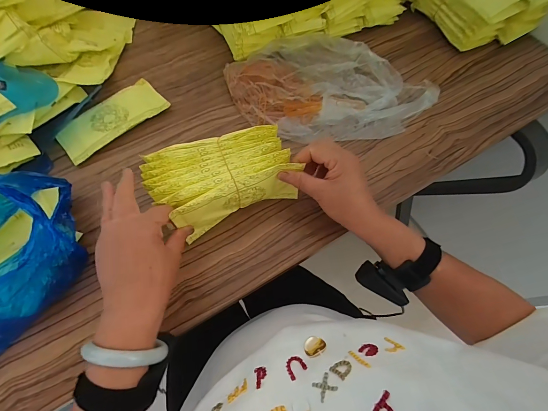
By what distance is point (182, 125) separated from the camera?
1.566ft

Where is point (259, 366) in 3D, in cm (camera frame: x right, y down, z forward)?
(-1.2, 13.9, 24.4)

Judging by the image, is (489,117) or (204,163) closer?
(204,163)

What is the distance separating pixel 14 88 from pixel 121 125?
15.6 centimetres

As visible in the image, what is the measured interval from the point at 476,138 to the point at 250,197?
1.270ft

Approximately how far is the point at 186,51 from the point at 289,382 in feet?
1.900

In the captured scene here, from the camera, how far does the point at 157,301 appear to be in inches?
10.71

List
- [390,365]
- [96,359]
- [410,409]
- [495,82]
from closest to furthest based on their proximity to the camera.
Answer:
[410,409] → [390,365] → [96,359] → [495,82]

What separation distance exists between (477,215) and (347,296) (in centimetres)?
53.3

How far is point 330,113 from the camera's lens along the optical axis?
0.444m

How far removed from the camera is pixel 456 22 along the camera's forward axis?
525 millimetres

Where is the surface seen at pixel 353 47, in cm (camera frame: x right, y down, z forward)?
(13.5, -26.6, 47.8)

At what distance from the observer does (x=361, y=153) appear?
0.459 metres

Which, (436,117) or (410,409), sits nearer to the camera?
(410,409)

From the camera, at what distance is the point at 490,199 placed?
2.465ft

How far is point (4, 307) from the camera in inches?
11.65

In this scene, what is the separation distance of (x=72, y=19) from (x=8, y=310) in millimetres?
544

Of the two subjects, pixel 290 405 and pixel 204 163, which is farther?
pixel 204 163

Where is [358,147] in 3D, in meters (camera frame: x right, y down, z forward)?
(0.138, -0.094, 0.462)

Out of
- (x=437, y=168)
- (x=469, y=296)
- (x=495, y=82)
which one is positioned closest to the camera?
(x=469, y=296)

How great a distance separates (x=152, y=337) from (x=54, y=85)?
0.450 metres

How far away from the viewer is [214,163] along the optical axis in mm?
346

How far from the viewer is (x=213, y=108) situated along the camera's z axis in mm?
494
